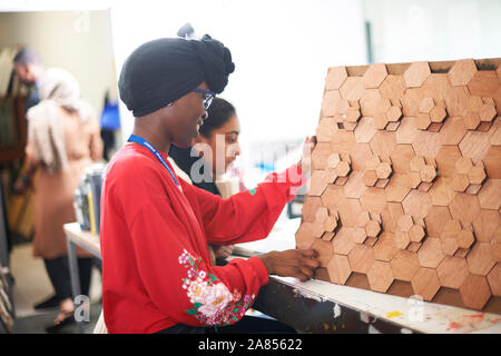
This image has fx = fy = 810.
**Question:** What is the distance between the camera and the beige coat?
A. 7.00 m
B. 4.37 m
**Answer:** B

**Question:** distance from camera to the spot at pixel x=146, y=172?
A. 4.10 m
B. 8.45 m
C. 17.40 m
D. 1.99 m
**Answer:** D

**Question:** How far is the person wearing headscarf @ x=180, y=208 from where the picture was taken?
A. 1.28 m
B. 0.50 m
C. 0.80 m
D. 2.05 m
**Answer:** D

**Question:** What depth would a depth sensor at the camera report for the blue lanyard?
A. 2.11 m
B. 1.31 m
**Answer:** A

